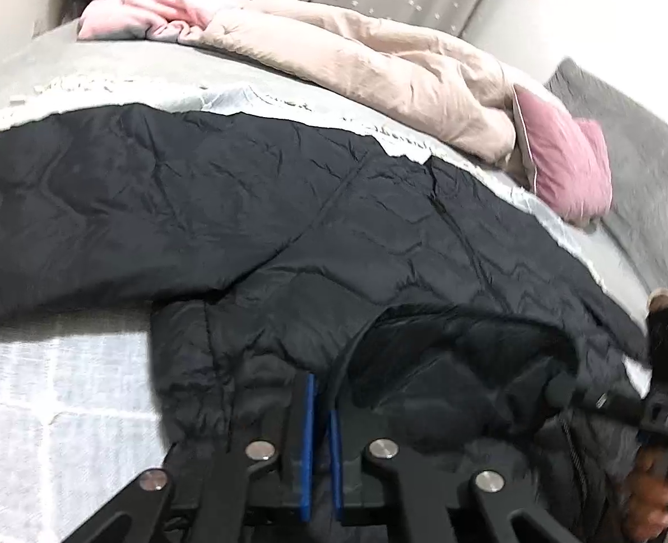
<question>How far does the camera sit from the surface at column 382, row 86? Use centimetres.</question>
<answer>65.7 cm</answer>
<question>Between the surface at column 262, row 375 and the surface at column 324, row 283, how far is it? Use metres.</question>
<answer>0.072 m</answer>
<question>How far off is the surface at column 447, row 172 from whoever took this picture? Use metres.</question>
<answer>0.473 m</answer>
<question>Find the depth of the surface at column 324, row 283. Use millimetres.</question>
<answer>205 mm</answer>
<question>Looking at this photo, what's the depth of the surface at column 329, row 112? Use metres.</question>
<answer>0.515 m</answer>
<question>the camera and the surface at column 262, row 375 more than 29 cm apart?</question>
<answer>nope</answer>
